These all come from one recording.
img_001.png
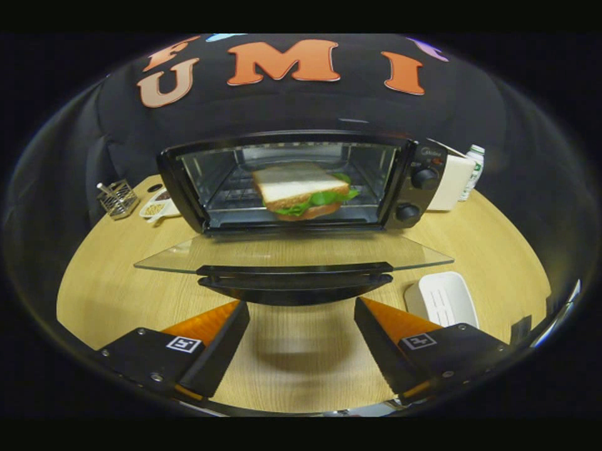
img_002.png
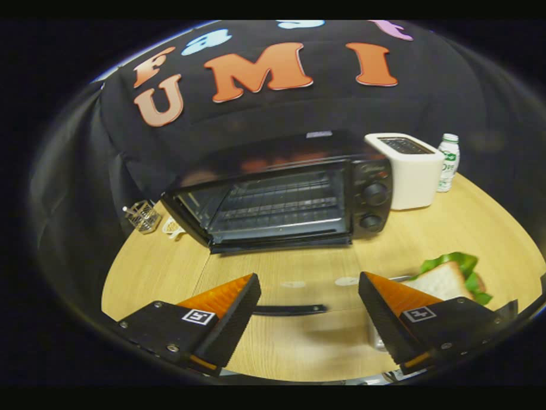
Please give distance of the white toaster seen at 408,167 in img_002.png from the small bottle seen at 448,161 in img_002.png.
I'd say 16.9 cm.
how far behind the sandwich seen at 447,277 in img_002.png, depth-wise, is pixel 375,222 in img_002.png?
Looks like 15.5 cm.
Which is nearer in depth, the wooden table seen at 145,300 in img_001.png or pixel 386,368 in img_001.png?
That's pixel 386,368 in img_001.png.
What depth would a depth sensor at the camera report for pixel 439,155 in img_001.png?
About 19.3 cm from the camera.
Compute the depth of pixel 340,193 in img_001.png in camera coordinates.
That's 25.9 cm.
